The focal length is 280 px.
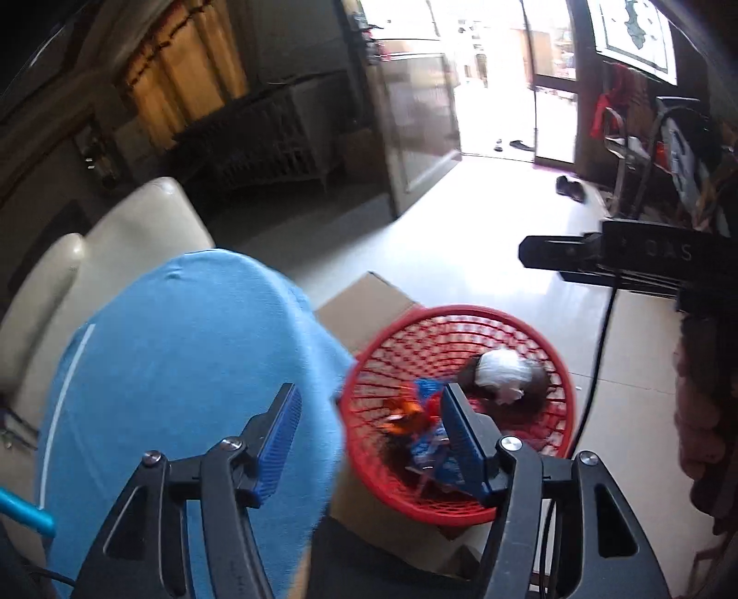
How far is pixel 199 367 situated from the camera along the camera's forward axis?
0.275 meters

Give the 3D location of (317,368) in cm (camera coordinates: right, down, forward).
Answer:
(-4.8, 4.9, 25.8)

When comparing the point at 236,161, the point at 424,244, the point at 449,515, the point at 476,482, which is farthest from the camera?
the point at 236,161

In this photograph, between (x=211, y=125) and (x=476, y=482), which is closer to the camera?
(x=476, y=482)

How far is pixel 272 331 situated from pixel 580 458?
0.912 feet

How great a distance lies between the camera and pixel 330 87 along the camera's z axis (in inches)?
52.24

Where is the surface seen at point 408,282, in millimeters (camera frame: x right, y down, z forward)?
(160, -132, 1130)

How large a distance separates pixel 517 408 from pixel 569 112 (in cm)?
229.6

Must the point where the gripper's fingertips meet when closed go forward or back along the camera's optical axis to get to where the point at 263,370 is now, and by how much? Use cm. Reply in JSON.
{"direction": "forward", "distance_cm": 12.2}

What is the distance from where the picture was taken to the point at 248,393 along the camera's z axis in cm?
24.0

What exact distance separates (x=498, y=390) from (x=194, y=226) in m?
0.910

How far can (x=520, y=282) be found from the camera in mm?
1007

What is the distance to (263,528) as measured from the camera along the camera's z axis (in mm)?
158

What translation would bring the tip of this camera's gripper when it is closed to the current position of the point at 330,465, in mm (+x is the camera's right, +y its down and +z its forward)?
(-29, 80, 63)

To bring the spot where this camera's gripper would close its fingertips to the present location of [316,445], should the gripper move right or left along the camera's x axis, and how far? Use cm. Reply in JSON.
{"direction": "left", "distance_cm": 4.0}

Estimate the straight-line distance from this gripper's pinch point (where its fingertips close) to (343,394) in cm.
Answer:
14.5

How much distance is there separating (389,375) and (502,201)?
1432 mm

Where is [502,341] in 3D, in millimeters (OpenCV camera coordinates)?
(158, 31, 309)

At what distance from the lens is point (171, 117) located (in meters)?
2.084

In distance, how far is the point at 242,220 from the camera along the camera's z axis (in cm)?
196.6

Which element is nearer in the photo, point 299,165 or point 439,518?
point 439,518

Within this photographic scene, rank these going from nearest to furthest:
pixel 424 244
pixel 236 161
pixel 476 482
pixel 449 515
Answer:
1. pixel 476 482
2. pixel 449 515
3. pixel 424 244
4. pixel 236 161

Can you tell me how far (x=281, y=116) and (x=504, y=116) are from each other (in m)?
2.121

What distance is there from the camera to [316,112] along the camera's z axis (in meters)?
1.339

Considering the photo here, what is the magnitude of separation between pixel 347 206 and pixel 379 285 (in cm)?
125.7

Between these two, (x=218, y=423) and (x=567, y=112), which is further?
(x=567, y=112)

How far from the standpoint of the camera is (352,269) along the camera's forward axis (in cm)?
124.3
